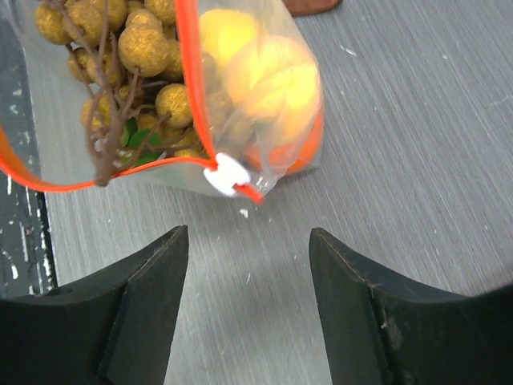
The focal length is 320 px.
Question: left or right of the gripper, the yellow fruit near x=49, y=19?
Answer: left

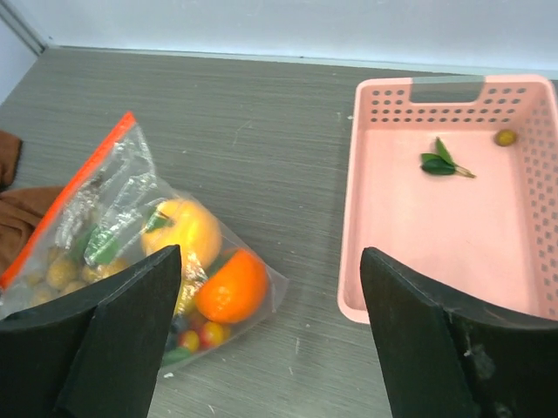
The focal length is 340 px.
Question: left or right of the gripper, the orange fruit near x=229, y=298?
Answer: left

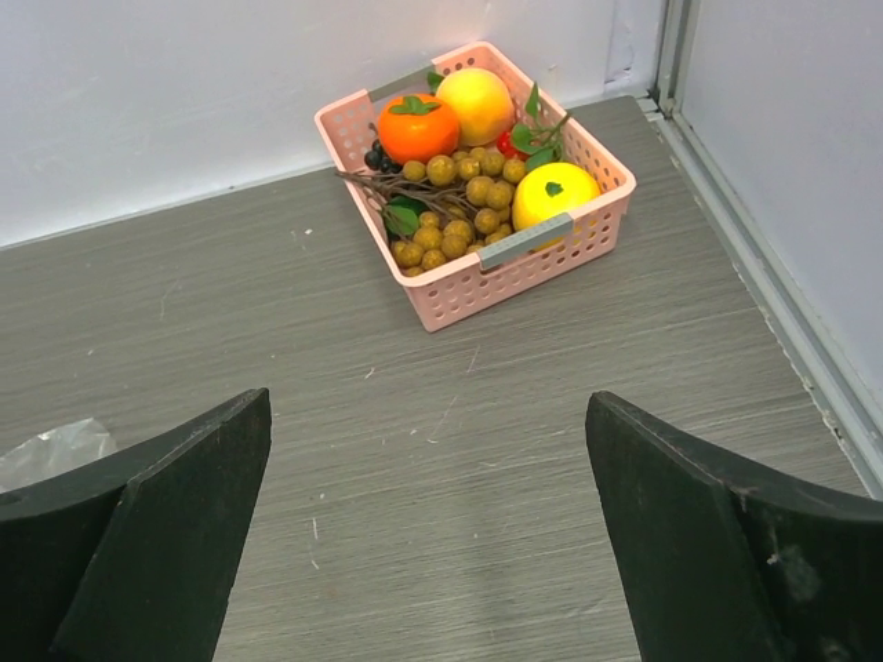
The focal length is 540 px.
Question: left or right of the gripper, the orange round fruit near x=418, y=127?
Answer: left

